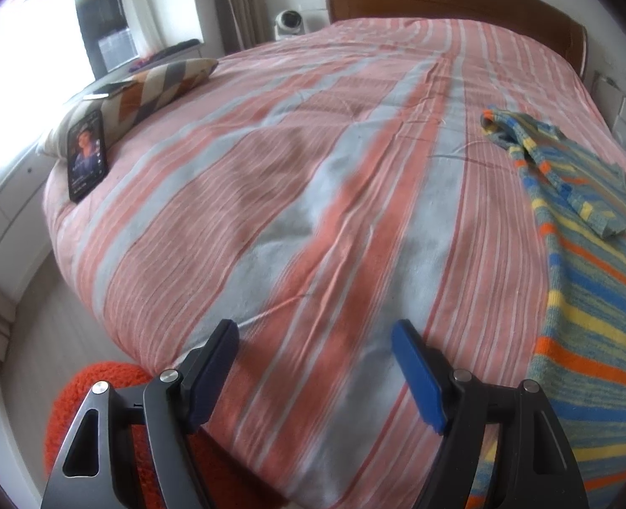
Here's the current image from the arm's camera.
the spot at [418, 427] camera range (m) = 0.086
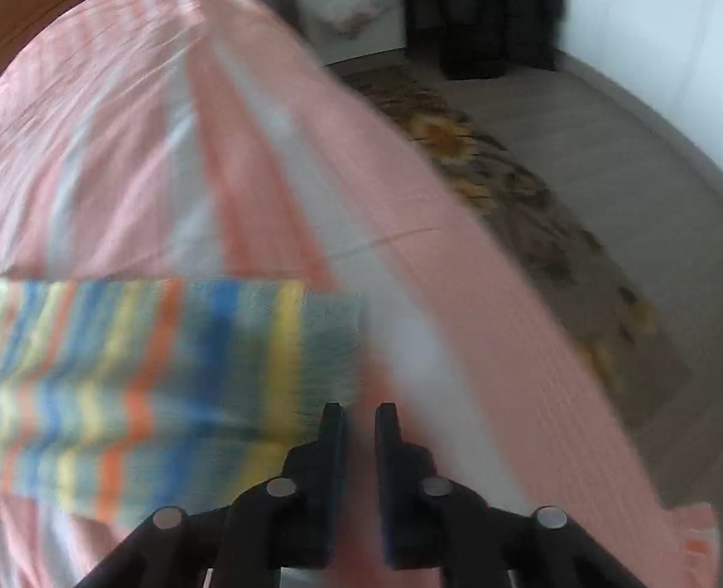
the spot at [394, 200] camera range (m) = 0.225
